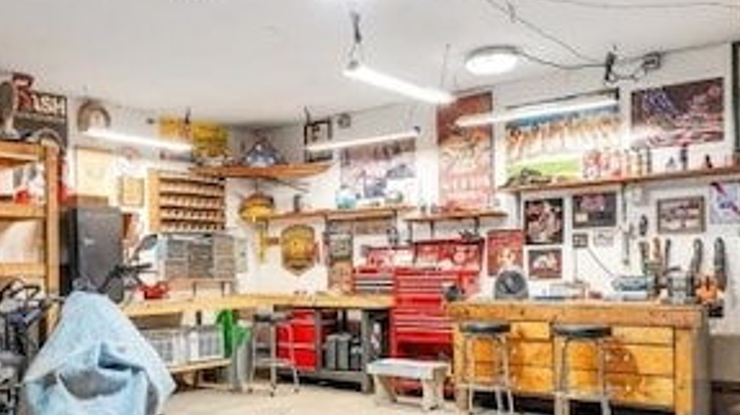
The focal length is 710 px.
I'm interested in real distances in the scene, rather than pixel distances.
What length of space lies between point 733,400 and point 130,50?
5.35 meters

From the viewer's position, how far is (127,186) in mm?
7009

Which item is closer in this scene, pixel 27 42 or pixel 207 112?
pixel 27 42

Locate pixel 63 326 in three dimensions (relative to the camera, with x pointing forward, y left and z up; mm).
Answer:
(3194, 1491, -569)

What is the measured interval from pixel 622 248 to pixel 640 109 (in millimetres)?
1165

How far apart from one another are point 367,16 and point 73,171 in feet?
10.4

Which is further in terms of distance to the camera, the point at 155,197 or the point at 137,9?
the point at 155,197

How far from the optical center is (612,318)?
5.53 m

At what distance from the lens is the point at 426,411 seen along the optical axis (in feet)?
19.4

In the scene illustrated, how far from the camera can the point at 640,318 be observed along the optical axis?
5.44 m

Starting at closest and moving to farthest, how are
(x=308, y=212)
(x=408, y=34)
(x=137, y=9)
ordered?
(x=137, y=9) < (x=408, y=34) < (x=308, y=212)

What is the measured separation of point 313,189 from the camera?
27.0 feet

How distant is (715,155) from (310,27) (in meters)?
3.38

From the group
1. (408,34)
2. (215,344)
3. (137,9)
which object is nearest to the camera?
(137,9)

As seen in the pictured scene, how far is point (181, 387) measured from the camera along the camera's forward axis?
679 centimetres

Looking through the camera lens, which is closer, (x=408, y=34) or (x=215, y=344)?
(x=408, y=34)

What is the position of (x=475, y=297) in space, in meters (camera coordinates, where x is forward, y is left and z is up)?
(6.76, -0.91, -0.85)

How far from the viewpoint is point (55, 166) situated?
551cm

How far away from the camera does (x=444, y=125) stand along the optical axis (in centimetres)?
743

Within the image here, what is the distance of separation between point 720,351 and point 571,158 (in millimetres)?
1960

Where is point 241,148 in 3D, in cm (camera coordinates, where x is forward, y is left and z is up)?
(851, 160, 70)

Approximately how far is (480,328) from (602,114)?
7.47 ft

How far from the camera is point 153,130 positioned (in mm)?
7400
